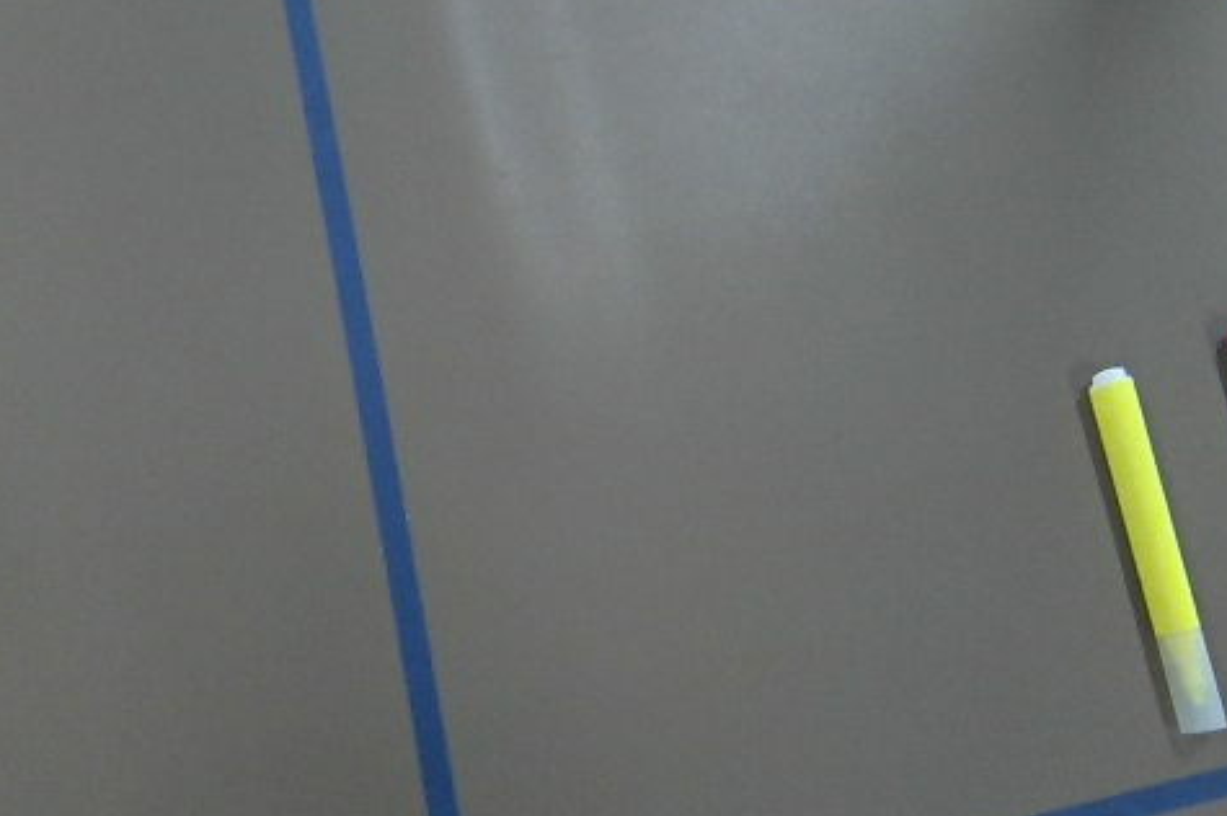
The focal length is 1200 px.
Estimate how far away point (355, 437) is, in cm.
40.0
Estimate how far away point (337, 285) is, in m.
0.412
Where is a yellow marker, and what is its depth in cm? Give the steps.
Pixel: (1114, 401)
Edge pixels: (1106, 369), (1205, 733)
Apparent size = sqrt((1205 - 1106)**2 + (733 - 369)**2) = 377 px
True size ~ 13.0 cm
Distance = focal length * true size / apparent size = 1200 * 13.0 / 377 = 41.4 cm
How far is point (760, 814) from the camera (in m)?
0.385
